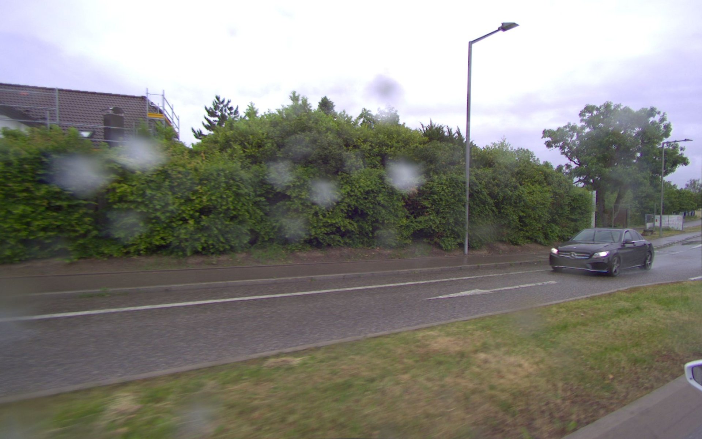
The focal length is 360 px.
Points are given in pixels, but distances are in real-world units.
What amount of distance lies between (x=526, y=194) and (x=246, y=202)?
13.4 metres

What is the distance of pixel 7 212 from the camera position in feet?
24.8

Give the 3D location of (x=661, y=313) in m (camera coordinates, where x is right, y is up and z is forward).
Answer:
(4.54, -1.30, 5.30)

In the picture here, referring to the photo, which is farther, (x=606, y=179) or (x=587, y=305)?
(x=606, y=179)

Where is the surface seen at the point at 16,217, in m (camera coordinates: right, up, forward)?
(-7.09, 0.09, 7.56)

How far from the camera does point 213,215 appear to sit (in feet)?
31.8

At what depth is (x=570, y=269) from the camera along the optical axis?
11832 mm

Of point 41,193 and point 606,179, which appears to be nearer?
point 41,193

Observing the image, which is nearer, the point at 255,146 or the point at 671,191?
the point at 255,146

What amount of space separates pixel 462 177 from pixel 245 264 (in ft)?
29.5

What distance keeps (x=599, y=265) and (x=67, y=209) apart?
14.7 meters

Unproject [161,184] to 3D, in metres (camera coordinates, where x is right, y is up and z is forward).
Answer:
(-4.81, 0.91, 9.00)

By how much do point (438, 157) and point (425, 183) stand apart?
1.43 meters

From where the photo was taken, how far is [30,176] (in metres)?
7.80

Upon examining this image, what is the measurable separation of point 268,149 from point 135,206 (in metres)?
4.05

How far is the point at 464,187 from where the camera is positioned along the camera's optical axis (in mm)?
14269

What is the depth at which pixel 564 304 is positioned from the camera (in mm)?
5725

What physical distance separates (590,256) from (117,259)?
13.4 m

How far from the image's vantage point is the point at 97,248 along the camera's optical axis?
28.6 ft

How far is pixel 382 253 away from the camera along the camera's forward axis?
40.3 ft

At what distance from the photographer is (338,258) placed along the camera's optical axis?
1135 centimetres

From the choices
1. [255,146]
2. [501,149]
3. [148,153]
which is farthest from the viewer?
[501,149]

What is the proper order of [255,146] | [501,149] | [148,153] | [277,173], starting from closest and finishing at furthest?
[148,153]
[277,173]
[255,146]
[501,149]
